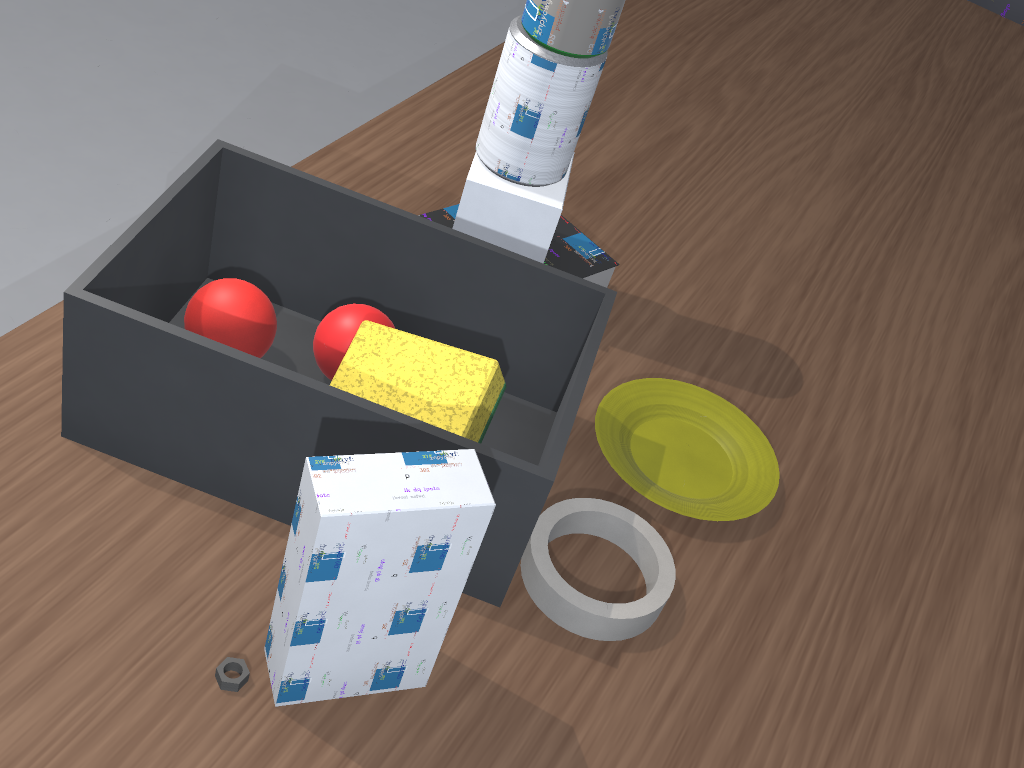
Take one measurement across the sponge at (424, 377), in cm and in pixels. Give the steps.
Actual span ≈ 10.4 cm
Endpoints: (349, 348), (497, 405)
Span in the image = sqrt((497 - 349)^2 + (405 - 348)^2) = 159 px
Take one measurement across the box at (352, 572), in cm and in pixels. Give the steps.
Actual span ≈ 9.5 cm
Endpoints: (284, 558), (460, 596)
Span in the image = sqrt((460 - 284)^2 + (596 - 558)^2) = 180 px
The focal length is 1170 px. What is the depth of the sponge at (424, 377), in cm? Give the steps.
Distance from the camera = focal length * actual span / span in the image = 1170 * 10.4 / 159 = 76.5 cm
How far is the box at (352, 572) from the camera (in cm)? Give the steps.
Distance from the camera = focal length * actual span / span in the image = 1170 * 9.5 / 180 = 61.8 cm
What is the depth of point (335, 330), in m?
0.805
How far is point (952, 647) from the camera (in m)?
0.818
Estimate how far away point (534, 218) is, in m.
0.891
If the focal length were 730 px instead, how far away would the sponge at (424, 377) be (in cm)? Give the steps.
Distance from the camera = focal length * actual span / span in the image = 730 * 10.4 / 159 = 47.7 cm
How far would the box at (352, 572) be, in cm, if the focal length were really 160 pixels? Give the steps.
Distance from the camera = focal length * actual span / span in the image = 160 * 9.5 / 180 = 8.4 cm
